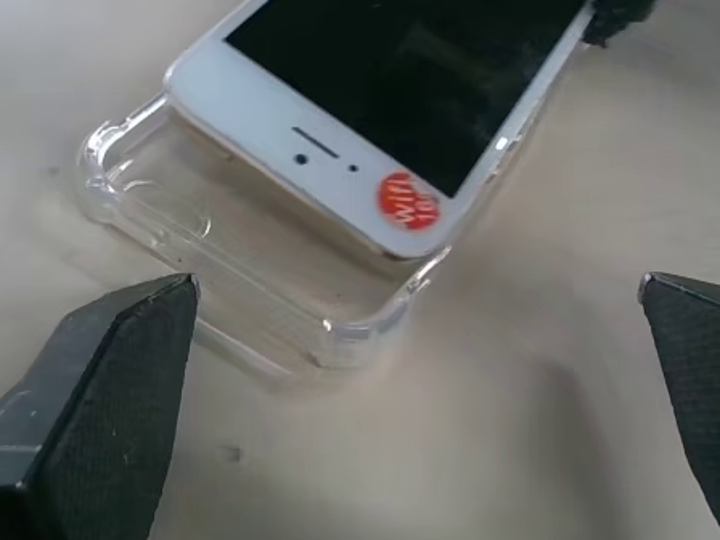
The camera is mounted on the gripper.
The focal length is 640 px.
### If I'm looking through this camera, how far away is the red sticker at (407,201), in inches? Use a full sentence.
In camera coordinates, the red sticker at (407,201) has a depth of 4.4 inches.

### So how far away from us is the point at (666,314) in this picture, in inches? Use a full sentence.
The point at (666,314) is at a depth of 3.7 inches.

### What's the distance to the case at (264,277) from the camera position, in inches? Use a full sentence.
Seen from the camera, the case at (264,277) lies at a depth of 4.3 inches.

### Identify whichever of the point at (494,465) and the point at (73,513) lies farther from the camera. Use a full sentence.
Checking the point at (494,465) against the point at (73,513), the farther from the camera turns out to be the point at (494,465).

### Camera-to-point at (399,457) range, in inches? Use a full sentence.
Measured from the camera, the point at (399,457) is 4.0 inches away.

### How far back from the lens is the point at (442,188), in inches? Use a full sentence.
Looking through the camera, the point at (442,188) is about 4.5 inches away.

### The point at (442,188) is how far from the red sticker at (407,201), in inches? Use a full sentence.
The real-world distance between the red sticker at (407,201) and the point at (442,188) is approximately 0.3 inches.

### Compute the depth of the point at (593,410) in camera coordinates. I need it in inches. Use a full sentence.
The range from the camera to the point at (593,410) is 4.3 inches.

